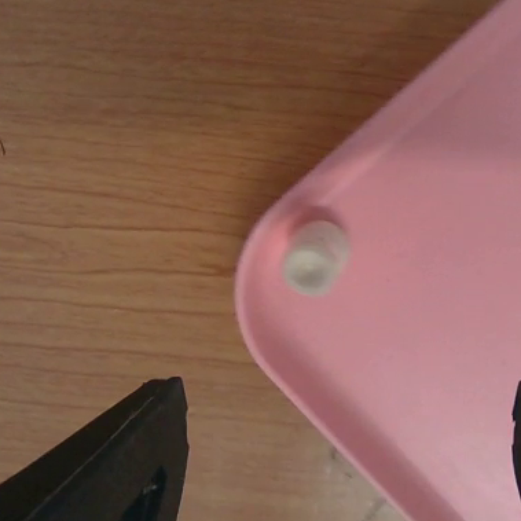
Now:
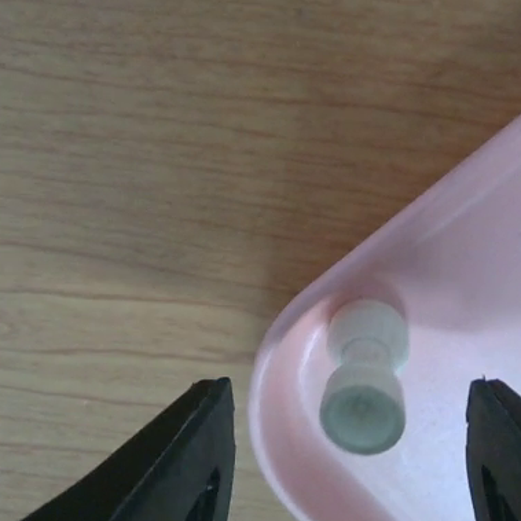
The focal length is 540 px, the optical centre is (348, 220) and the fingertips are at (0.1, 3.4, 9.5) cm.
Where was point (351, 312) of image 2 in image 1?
[303, 228]
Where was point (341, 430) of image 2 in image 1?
[299, 284]
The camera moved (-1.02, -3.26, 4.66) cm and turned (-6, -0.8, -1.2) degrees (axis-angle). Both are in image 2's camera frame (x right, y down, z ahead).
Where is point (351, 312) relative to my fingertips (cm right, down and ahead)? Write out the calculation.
In image 1: (303, 228)
Lens distortion: small
Corrected for the turn = (303, 228) rotated by (6, 0.8, 1.2) degrees = (311, 170)
Parallax in y = 170 - 312 = -142 px
Pixels from centre = 170 - 220 = -50 px
Depth = (focal length * move down - pixels from centre * move ahead) / parallax = (540 * (-3.26) - (-50) * 4.66) / (-142) = (-1760.4 - (-233)) / (-142) = -1527.4 / (-142) = 10.8 cm
Right of the camera = (x - centre x) * depth / focal length = (351 - 348) * 10.8 / 540 = 0.1 cm
Down from the camera = (y - centre y) * depth / focal length = (312 - 220) * 10.8 / 540 = 1.8 cm
From the fingertips = (right, down, depth) - fingertips = (0.1, 1.8, 10.8) - (0.1, 3.4, 9.5) = (0.0, -1.6, 1.3) cm
Between the fingers? no
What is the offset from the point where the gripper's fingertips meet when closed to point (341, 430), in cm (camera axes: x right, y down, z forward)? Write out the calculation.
In image 1: (299, 284)
Lens distortion: small
Corrected for the turn = (299, 284) rotated by (6, 0.8, 1.2) degrees = (306, 226)
Parallax in y = 226 - 430 = -204 px
Pixels from centre = 226 - 220 = 6 px
Depth = (focal length * move down - pixels from centre * move ahead) / parallax = (540 * (-3.26) - 6 * 4.66) / (-204) = (-1760.4 - 27.96) / (-204) = -1788.36 / (-204) = 8.8 cm
Right of the camera = (x - centre x) * depth / focal length = (341 - 348) * 8.8 / 540 = -0.1 cm
Down from the camera = (y - centre y) * depth / focal length = (430 - 220) * 8.8 / 540 = 3.4 cm
From the fingertips = (right, down, depth) - fingertips = (-0.1, 3.4, 8.8) - (0.1, 3.4, 9.5) = (-0.2, 0.0, -0.7) cm
Between the fingers? yes
